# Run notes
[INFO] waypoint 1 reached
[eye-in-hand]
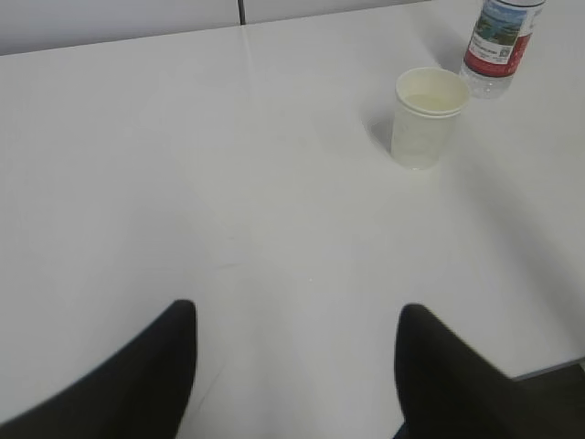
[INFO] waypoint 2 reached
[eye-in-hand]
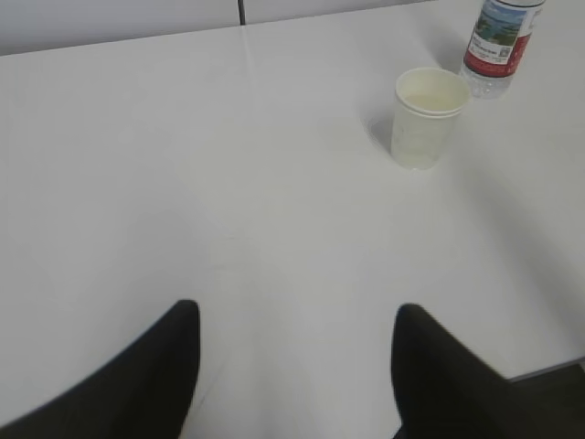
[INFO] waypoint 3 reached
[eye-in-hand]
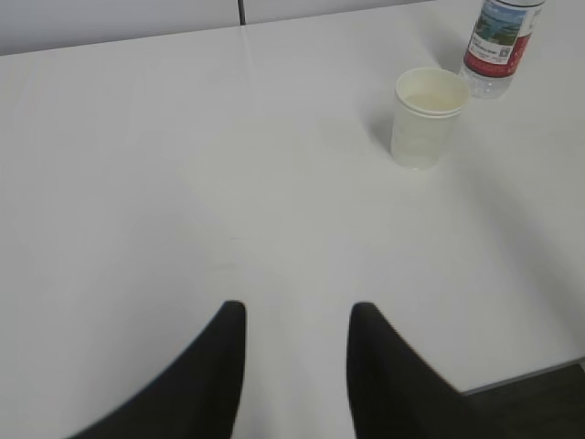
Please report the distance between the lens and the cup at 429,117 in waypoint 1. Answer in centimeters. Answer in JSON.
{"result_cm": 42.3}
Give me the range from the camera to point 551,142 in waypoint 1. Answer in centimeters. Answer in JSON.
{"result_cm": 50.6}
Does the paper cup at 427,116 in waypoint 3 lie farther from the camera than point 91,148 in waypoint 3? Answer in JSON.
{"result": false}
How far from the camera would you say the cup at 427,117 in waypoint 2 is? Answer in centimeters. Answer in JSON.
{"result_cm": 42.4}
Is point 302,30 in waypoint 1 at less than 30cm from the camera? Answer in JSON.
{"result": false}
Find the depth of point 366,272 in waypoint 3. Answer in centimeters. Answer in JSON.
{"result_cm": 39.7}
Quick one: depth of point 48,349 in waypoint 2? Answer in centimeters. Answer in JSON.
{"result_cm": 35.3}
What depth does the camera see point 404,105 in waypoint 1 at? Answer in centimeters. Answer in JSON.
{"result_cm": 42.8}
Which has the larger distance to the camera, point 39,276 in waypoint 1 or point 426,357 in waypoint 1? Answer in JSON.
{"result": "point 39,276 in waypoint 1"}
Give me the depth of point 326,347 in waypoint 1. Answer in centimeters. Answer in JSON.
{"result_cm": 35.2}
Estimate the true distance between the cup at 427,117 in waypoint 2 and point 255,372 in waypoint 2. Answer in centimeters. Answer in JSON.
{"result_cm": 27.2}
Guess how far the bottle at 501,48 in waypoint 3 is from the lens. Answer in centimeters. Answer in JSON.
{"result_cm": 50.5}
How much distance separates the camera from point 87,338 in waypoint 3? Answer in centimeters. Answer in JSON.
{"result_cm": 35.8}
